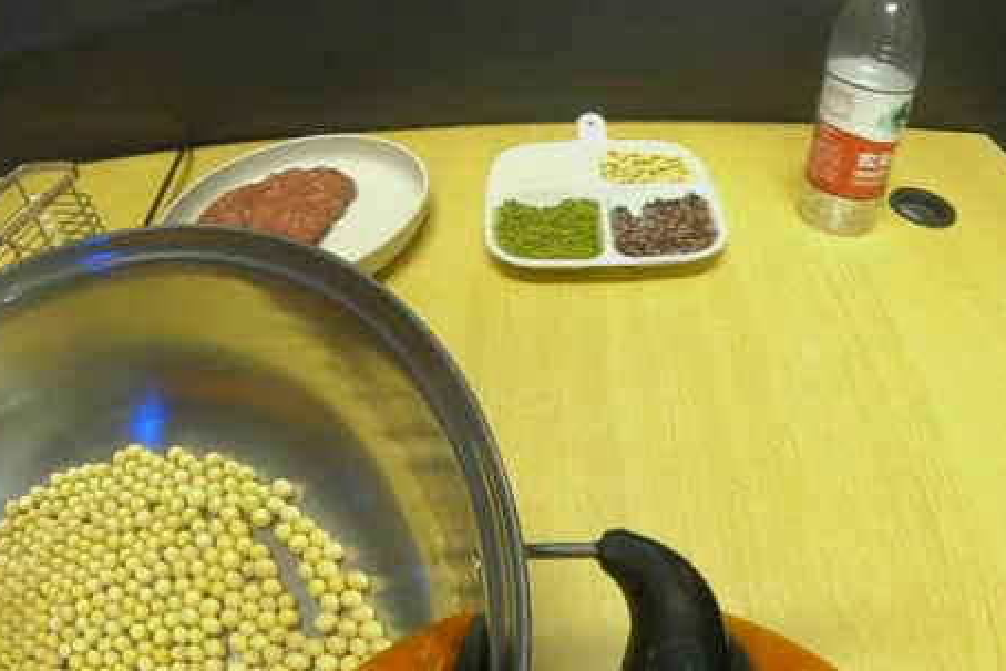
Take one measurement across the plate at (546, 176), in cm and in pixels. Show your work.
Physical size ≈ 16.2 cm
Edge pixels: (486, 197), (714, 187)
Size in the image = √((714 - 486)² + (197 - 187)²) = 228 px
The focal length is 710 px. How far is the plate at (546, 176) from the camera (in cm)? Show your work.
Depth = focal length · physical size / size in the image = 710 · 16.2 / 228 = 50.4 cm
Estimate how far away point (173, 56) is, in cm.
52.5
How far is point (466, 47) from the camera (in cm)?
54.2
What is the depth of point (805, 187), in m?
0.47
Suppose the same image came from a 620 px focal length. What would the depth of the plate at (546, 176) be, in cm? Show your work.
Depth = focal length · physical size / size in the image = 620 · 16.2 / 228 = 44.1 cm
